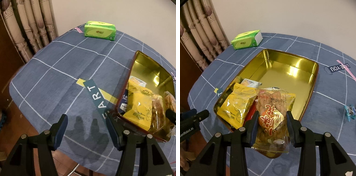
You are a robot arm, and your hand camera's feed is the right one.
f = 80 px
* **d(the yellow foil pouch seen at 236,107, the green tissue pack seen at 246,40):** 31.3 cm
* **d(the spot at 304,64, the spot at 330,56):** 16.9 cm
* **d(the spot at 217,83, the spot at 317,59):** 38.6 cm
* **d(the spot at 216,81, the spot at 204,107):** 11.1 cm
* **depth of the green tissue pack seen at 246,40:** 32.9 cm
